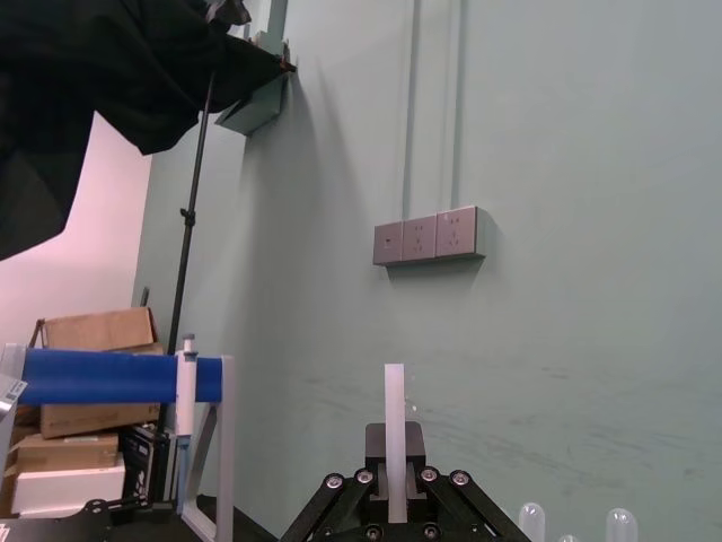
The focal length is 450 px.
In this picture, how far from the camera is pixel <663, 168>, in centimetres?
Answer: I'd say 60.8 centimetres.
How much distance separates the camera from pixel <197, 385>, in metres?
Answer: The camera is 0.674 metres from pixel <197, 385>.
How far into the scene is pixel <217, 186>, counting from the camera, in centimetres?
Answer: It's about 179.9 centimetres away.
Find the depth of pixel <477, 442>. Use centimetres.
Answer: I'd say 75.9 centimetres.
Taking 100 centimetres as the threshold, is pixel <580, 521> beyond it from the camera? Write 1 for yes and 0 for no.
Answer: 0
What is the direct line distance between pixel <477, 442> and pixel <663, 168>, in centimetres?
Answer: ~50.8 centimetres
